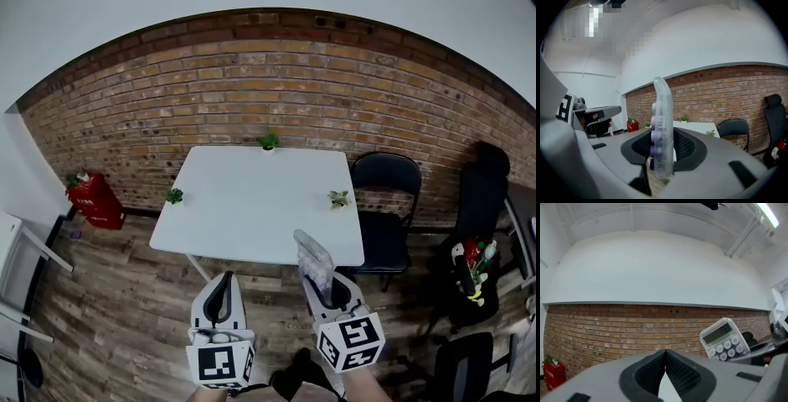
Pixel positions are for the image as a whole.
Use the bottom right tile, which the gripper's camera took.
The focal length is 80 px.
How far away from the viewer does the calculator at pixel (723, 339) sit? A rough figure will do. -> 6 inches.
How far away from the viewer does the point at (610, 341) sit? A rough figure will do. -> 28 inches.
How far away from the viewer does the point at (622, 343) sit? A rough figure will do. -> 28 inches.
How far away from the viewer does the point at (654, 336) sit? A rough figure will do. -> 31 inches.
